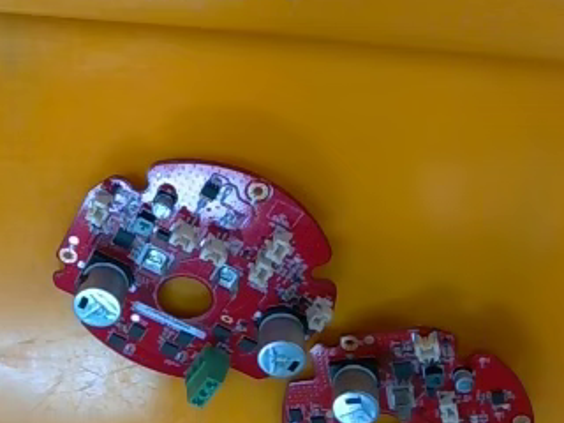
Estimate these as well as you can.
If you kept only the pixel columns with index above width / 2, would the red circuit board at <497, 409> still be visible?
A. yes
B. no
A
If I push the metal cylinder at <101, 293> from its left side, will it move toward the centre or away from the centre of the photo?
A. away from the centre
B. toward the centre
B
